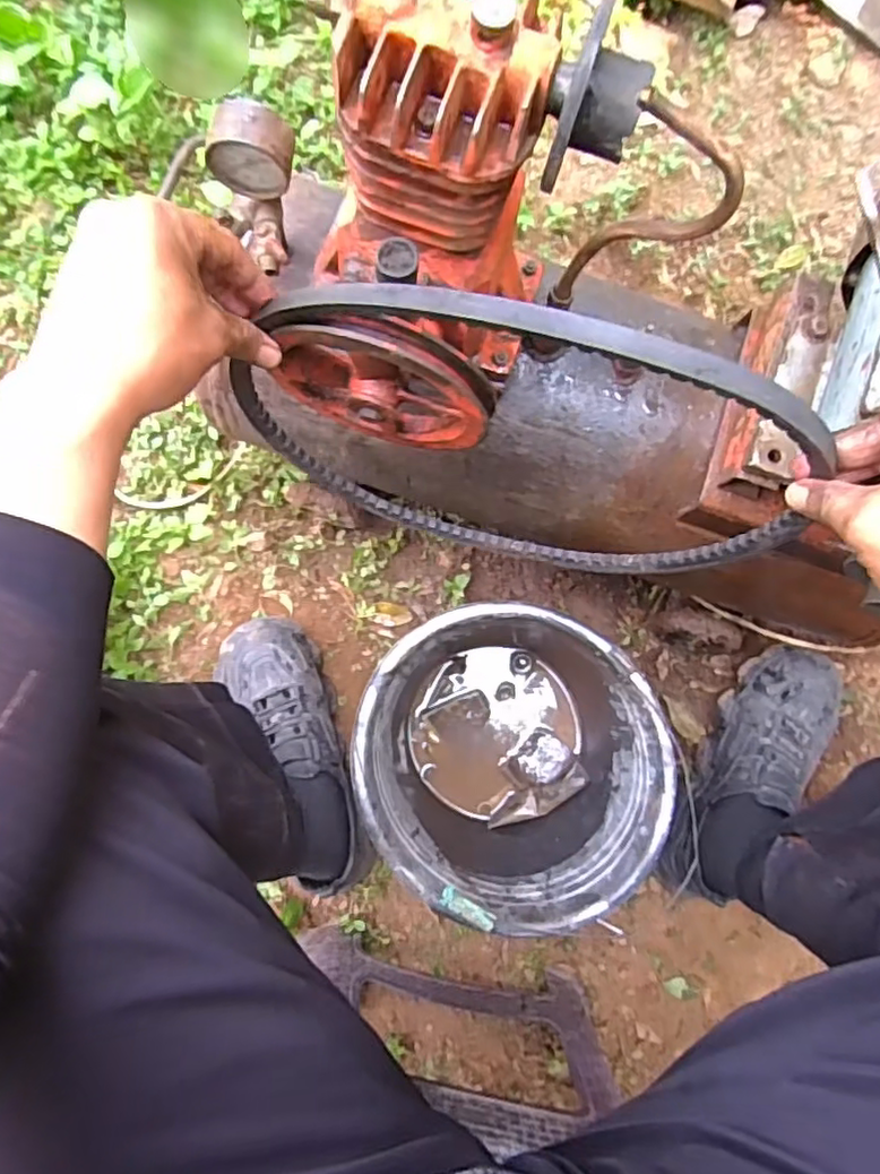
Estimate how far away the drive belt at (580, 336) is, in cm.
45.5
